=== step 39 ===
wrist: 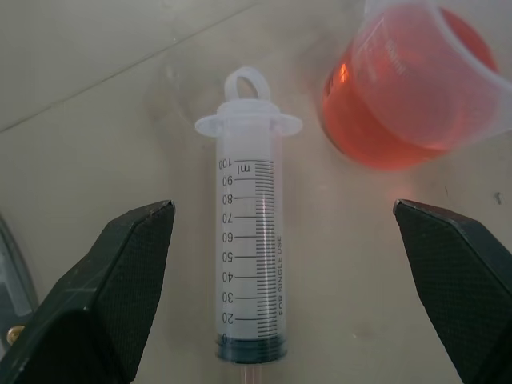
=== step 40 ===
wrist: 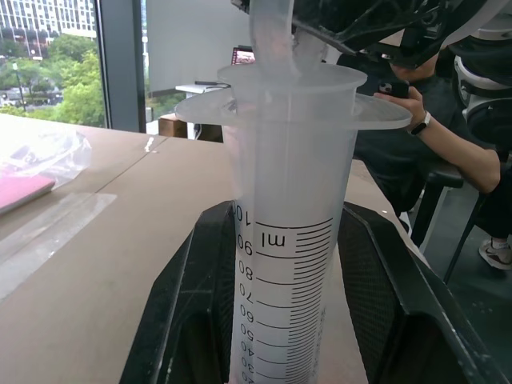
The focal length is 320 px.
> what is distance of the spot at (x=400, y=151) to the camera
About 89.2 cm.
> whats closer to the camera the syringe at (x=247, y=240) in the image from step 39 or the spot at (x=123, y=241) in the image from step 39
The spot at (x=123, y=241) in the image from step 39.
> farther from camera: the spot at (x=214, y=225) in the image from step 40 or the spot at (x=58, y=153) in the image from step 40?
The spot at (x=58, y=153) in the image from step 40.
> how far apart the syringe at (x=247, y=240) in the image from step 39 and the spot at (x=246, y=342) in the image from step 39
About 4.5 cm.
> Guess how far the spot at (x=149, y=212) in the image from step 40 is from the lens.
About 35.6 cm.
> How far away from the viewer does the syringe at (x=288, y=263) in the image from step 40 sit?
About 8.7 cm.
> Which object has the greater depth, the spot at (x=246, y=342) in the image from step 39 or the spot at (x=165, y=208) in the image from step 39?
The spot at (x=246, y=342) in the image from step 39.
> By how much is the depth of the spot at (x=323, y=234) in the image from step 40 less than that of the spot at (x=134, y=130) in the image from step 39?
9.8 cm.
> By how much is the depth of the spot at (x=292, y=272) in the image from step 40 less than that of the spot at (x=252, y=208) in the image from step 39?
5.9 cm.
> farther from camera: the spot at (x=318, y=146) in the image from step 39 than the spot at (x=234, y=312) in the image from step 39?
Yes.
